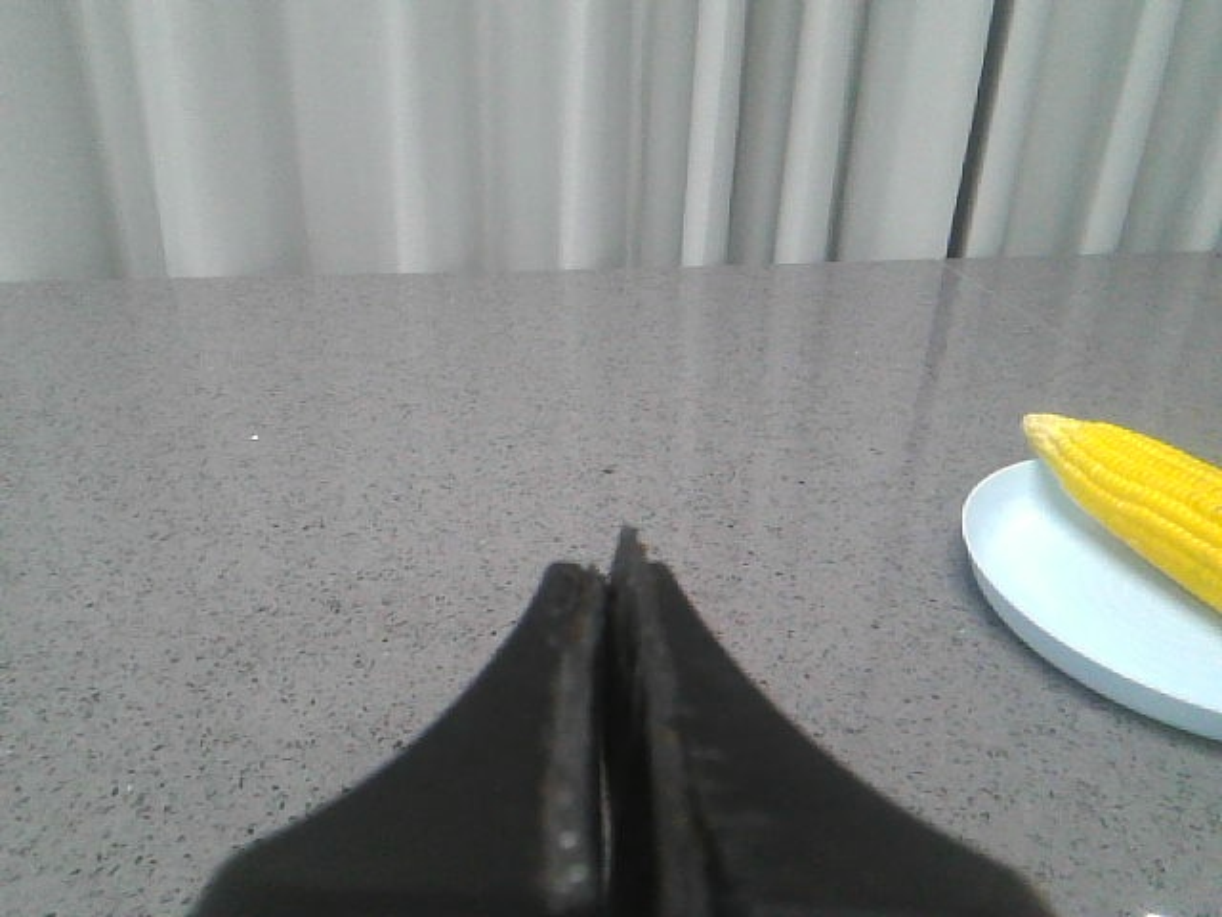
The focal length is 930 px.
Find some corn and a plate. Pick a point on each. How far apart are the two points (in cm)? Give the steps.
Corn: at (1152, 491), depth ≈ 39.4 cm
Plate: at (1072, 591), depth ≈ 39.2 cm
Gap in the image plane ≈ 5.3 cm
Depth gap = 39.4 - 39.2 = 0.2 cm
Straight-line distance = √(gap in the image plane² + depth gap²) = √(5.3² + 0.2²) = 5.3 cm
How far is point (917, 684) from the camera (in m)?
0.34
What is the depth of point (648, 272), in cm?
78.6
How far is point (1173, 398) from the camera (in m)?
0.58
